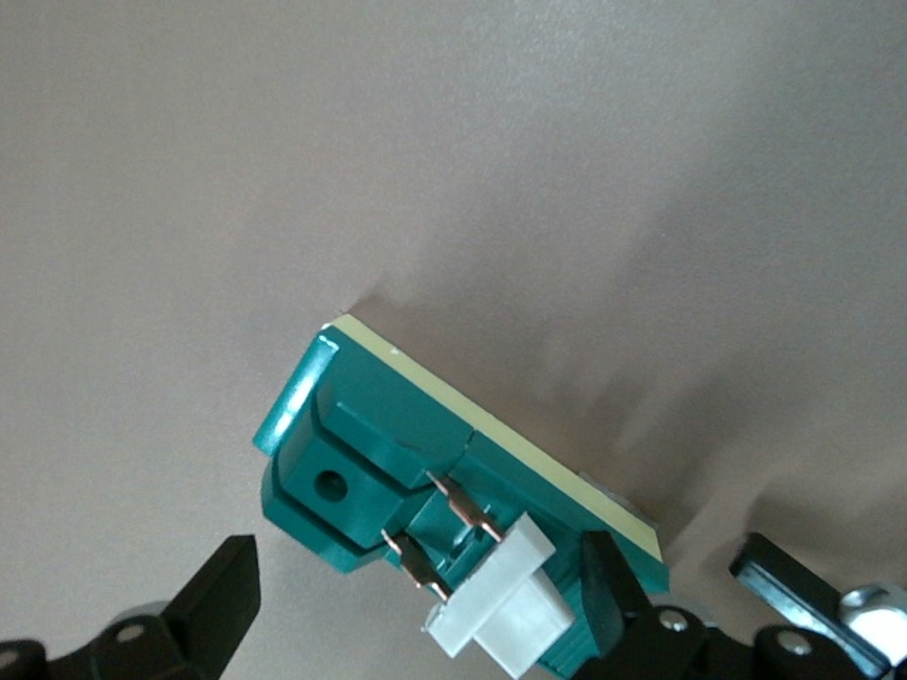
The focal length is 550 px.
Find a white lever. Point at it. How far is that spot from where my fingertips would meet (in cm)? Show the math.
Where the fingertips would meet: pixel (420, 541), depth ≈ 16.4 cm
White lever: pixel (503, 614), depth ≈ 12.8 cm
Ahead = object depth - fingertip depth = 12.8 - 16.4 = -3.6 cm
Right of the fingertips ≈ 2.2 cm
Down from the fingertips ≈ 0.4 cm
Distance = √(ahead² + right² + down²) = √((-3.6)² + 2.2² + 0.4²) = 4.2 cm
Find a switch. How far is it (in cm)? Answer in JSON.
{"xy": [404, 446], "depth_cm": 12.9}
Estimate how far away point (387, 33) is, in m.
0.153
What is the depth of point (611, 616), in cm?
12.0
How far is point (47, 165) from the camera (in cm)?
18.3
